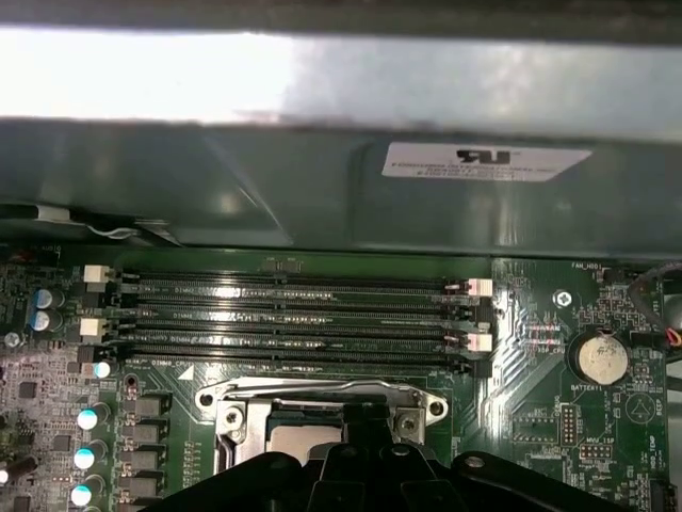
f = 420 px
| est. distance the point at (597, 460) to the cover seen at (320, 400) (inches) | 4.6 |
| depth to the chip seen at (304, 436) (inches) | 6.4 |
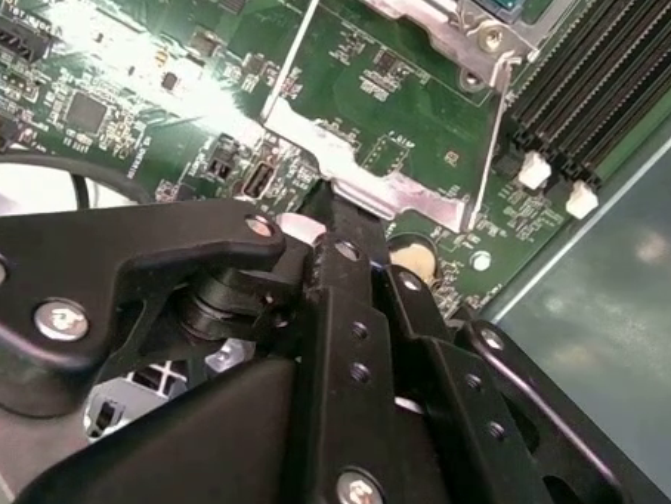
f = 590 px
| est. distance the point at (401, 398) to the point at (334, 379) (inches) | 1.1 |
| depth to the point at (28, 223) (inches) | 3.1 |
